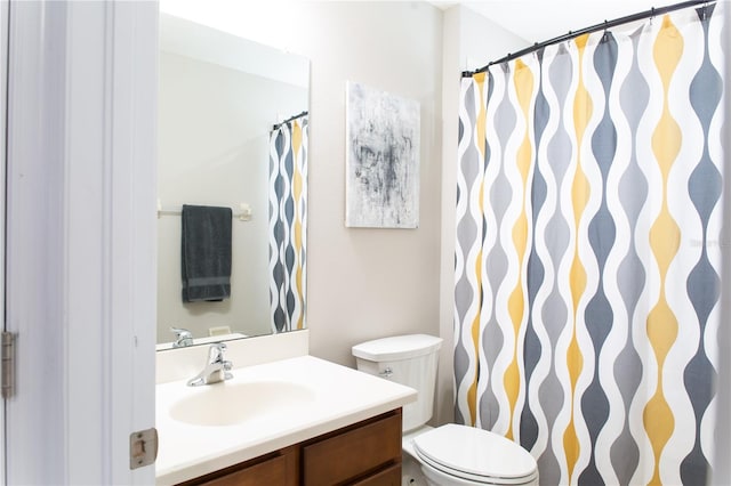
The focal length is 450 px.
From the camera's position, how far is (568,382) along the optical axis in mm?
1767

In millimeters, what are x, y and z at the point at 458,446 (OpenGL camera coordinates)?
(351, -770, -1685)

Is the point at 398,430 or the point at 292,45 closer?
the point at 398,430

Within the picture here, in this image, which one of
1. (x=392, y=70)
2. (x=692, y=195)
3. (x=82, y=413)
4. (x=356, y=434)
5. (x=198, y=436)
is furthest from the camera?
(x=392, y=70)

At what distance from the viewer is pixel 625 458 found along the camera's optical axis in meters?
1.63

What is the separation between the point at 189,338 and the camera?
147 centimetres

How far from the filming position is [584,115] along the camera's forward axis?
175 centimetres

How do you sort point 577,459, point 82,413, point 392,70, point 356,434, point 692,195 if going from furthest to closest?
1. point 392,70
2. point 577,459
3. point 692,195
4. point 356,434
5. point 82,413

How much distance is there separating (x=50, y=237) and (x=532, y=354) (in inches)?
70.2

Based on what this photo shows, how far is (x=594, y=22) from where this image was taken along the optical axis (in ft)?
7.98

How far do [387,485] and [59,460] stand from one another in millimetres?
997

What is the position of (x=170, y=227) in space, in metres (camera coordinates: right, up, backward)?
(-0.64, 0.05, -1.46)

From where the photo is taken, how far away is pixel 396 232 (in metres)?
2.11

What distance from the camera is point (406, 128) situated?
2.10 metres

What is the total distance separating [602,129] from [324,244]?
1.16 meters

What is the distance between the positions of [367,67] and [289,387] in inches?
54.0

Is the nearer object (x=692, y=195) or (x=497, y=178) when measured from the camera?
(x=692, y=195)

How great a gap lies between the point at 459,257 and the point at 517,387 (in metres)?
0.64

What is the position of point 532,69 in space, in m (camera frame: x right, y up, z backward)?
(0.71, 0.74, -1.91)

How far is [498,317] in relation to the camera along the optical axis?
1999mm

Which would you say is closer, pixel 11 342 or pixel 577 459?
pixel 11 342

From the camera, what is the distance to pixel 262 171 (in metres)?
1.65

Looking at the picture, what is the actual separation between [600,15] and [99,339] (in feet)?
8.88
